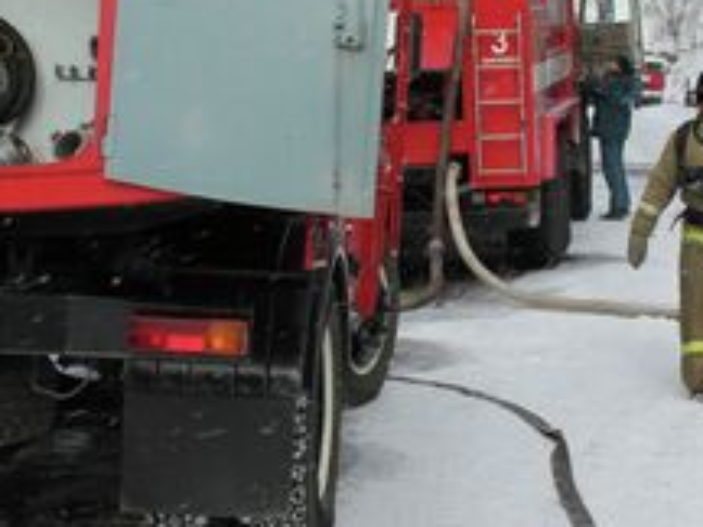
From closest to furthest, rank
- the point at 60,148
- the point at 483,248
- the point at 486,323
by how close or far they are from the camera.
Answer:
the point at 60,148, the point at 486,323, the point at 483,248

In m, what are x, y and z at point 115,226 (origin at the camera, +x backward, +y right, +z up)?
(-4.85, -0.66, 0.11)

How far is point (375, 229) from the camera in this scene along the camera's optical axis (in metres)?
7.17

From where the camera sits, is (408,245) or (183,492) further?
(408,245)

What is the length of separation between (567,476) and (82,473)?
1806 mm

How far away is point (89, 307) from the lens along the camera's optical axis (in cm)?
478

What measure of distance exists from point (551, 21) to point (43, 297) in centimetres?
876

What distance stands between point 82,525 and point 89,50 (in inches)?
70.5

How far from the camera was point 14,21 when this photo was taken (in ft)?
15.9

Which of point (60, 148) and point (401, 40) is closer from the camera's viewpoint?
point (60, 148)

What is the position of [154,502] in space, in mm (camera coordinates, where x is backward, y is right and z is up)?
(-5018, -560, -678)

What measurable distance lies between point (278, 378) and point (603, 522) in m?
1.53

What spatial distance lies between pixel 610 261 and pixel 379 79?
9296 mm

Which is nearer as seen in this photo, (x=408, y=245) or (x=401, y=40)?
(x=401, y=40)

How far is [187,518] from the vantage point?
5.32m

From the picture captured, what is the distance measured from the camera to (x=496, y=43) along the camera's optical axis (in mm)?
11856

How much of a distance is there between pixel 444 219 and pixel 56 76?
714 centimetres

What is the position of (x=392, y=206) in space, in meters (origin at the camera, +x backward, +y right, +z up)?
(-7.87, 0.18, 0.26)

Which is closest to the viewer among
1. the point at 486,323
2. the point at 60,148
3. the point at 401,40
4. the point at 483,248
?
the point at 60,148

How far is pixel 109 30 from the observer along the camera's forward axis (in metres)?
4.50

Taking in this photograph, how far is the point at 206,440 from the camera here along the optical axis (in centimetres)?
500

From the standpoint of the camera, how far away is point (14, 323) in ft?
15.6

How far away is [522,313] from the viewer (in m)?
10.9
